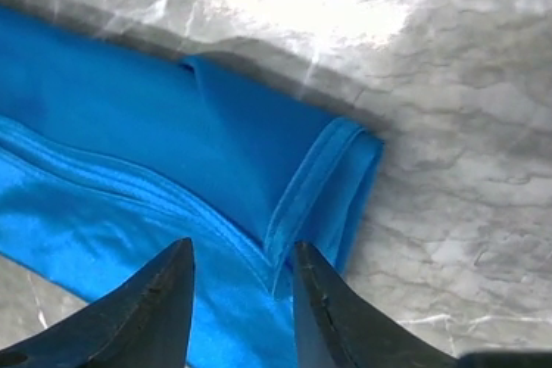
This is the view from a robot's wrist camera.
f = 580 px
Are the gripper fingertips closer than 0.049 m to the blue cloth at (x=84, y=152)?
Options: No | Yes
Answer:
No
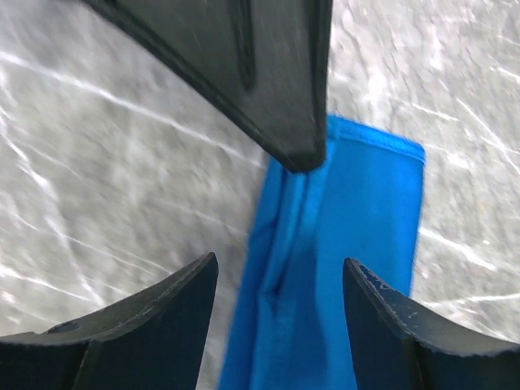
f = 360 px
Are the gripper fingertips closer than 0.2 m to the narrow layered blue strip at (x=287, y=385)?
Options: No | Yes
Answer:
Yes
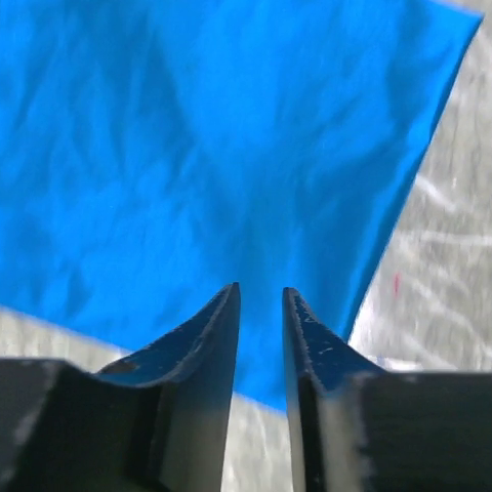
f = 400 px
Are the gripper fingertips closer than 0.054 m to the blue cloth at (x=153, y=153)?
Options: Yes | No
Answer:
No
